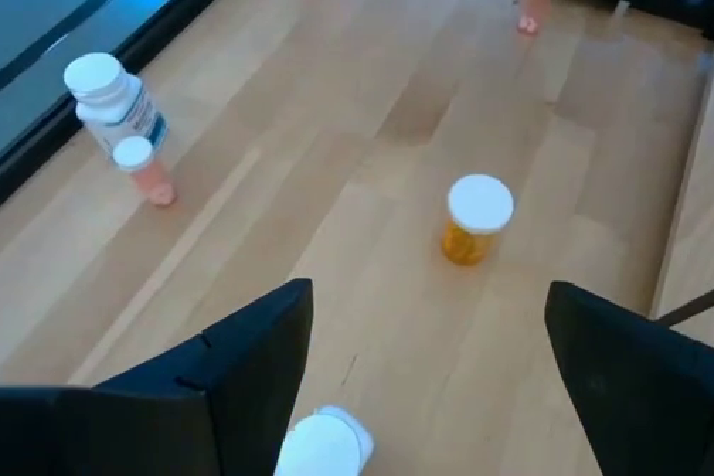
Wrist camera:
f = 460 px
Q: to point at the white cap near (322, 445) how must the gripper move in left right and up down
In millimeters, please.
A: 43 mm left / 123 mm down.
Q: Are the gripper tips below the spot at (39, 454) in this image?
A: No.
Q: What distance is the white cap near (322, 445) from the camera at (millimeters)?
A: 224 mm.
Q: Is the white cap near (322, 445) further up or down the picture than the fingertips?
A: Down.
